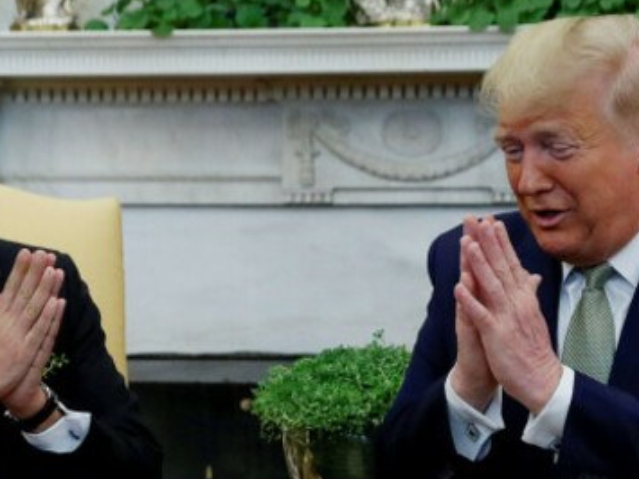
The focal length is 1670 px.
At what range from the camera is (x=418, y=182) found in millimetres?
4423

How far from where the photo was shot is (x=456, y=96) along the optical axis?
4432 millimetres

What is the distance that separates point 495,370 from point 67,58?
2.50 meters

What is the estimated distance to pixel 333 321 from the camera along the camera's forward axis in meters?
4.45

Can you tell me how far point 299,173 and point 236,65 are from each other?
35 centimetres

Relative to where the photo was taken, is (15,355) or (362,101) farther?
(362,101)

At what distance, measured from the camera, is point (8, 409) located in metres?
2.46

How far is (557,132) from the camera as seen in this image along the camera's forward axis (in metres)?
2.20

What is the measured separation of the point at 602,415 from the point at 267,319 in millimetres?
2453

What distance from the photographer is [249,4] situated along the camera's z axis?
14.1ft

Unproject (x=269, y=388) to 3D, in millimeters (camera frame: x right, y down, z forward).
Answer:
(-95, 279, 3123)

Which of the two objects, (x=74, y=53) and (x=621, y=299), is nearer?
(x=621, y=299)

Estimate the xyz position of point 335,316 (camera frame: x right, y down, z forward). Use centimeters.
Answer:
(4, 20, 445)

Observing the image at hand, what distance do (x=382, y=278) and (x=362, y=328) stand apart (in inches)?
5.7

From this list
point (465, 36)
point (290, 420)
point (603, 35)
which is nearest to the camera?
point (603, 35)

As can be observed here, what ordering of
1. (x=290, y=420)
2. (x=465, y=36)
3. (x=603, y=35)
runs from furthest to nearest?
1. (x=465, y=36)
2. (x=290, y=420)
3. (x=603, y=35)

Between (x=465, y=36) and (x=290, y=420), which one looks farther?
(x=465, y=36)

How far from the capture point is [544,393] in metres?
2.08

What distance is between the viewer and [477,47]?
13.9ft

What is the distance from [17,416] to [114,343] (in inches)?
23.9

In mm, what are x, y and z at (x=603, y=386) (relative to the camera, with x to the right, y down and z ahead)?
(358, 185, 2107)

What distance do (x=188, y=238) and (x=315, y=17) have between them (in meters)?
0.70

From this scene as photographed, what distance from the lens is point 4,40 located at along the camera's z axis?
14.3 ft
